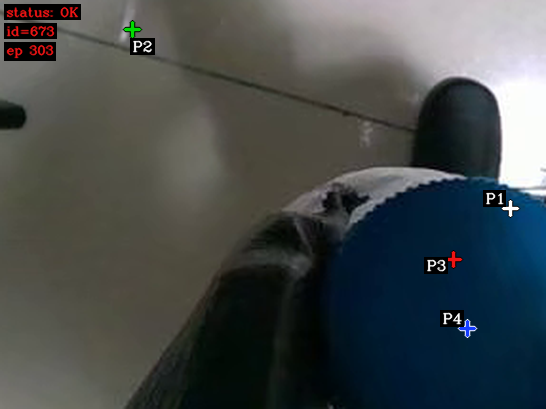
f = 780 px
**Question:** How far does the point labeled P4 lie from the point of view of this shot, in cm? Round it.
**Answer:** 7

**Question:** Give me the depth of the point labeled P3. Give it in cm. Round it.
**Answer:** 7

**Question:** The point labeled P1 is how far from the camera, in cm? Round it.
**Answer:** 8

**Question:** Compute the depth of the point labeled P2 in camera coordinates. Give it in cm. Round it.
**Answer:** 62

